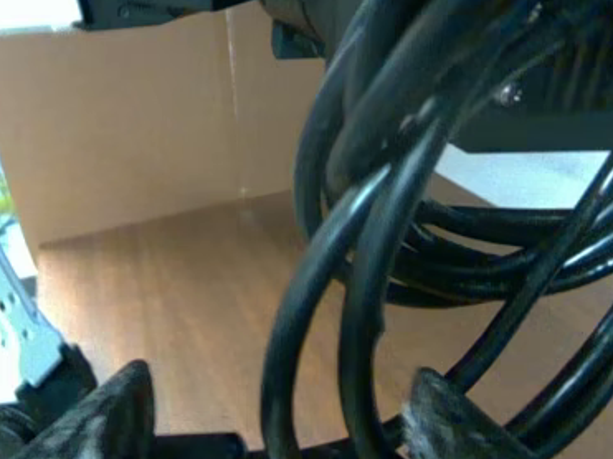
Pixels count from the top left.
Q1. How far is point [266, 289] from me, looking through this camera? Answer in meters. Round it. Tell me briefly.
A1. Seen from the camera, point [266, 289] lies at a depth of 0.81 m.

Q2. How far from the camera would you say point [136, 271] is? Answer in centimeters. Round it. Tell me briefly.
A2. From the viewpoint of this photo, point [136, 271] is 86 cm away.

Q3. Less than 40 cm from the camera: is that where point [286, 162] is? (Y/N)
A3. N.

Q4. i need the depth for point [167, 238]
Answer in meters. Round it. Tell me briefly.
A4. Point [167, 238] has a depth from the camera of 0.95 m.

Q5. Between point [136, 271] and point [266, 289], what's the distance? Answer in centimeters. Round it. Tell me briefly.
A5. Straight-line distance, point [136, 271] to point [266, 289]: 22 cm.

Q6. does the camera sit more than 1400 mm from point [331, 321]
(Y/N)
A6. N.

